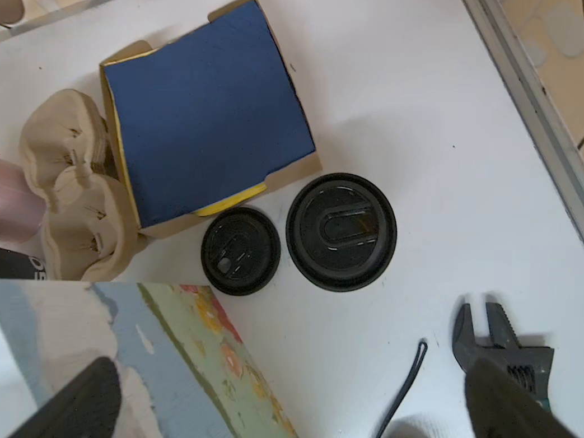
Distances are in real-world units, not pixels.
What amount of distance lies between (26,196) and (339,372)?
1.293 feet

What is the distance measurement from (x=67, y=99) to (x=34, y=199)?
4.80 inches

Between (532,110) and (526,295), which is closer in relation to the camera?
(526,295)

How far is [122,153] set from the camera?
41.7 cm

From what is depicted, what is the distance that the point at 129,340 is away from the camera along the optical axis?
0.758 feet

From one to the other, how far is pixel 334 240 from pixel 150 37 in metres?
0.39

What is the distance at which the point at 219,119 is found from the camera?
0.41 meters

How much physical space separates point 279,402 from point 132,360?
0.21 m

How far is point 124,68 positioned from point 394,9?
1.115ft

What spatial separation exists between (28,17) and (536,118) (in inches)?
29.00

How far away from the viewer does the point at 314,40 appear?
45.6 centimetres

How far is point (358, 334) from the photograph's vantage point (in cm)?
39.6

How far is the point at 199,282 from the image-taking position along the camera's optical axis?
43.1 centimetres

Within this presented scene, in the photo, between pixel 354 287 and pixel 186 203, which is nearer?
pixel 354 287

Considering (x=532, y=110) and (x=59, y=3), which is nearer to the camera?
(x=532, y=110)

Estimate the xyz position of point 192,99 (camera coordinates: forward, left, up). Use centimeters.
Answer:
(41.6, 11.3, 12.9)

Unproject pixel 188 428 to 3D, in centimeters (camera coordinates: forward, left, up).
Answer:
(23.0, 5.8, -10.9)

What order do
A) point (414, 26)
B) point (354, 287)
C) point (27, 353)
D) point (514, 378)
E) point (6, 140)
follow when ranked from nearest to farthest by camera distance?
point (27, 353)
point (354, 287)
point (514, 378)
point (414, 26)
point (6, 140)

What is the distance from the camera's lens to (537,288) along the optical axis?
37.6cm

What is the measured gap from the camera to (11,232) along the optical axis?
0.44m

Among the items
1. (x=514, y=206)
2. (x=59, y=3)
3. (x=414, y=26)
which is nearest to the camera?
(x=514, y=206)

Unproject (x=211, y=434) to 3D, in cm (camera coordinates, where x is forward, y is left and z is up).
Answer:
(24.7, 4.8, -12.0)

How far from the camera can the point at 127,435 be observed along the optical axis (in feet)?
0.60
